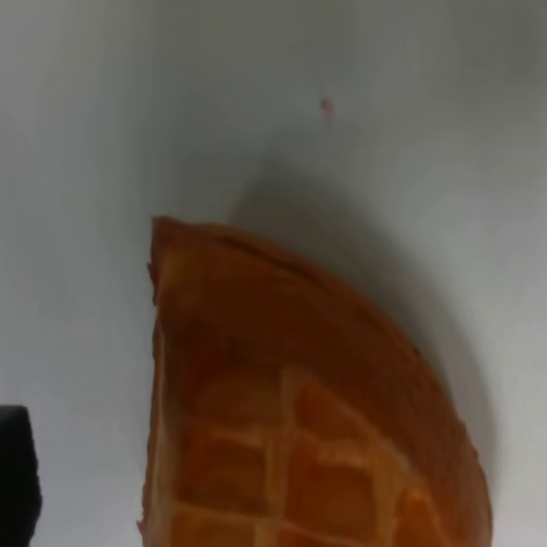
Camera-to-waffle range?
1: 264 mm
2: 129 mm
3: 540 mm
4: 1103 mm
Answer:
2
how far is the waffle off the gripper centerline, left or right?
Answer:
Left 4 mm
